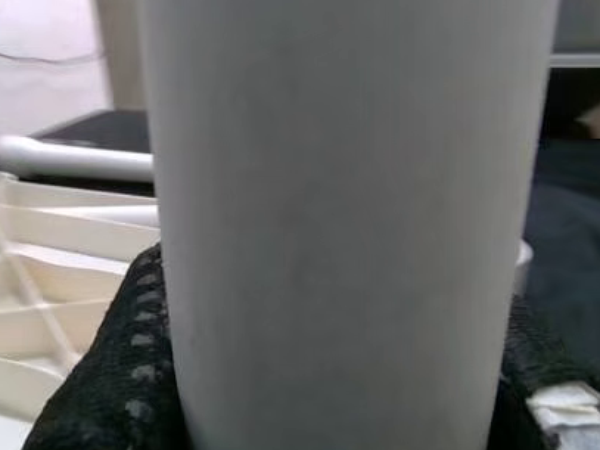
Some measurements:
Check: the point at (195, 289) nearer than 3 cm to camera? Answer yes or no.
No
What distance separates the point at (190, 444) from the camera, in cm? Number only.
6.1
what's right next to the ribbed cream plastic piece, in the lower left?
A black textured pad with grey dots is next to it.
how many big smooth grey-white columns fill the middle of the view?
There is one.
Tell me the distance between the camera and the point at (53, 366). Measure in cm. Number only.
29.9
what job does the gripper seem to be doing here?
handling a pale cylindrical part
Tell me how far into the scene the spot at pixel (342, 174) sits, measured from the camera. Measure in cm. Number only.
5.2
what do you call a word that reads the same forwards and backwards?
It's called a palindrome.
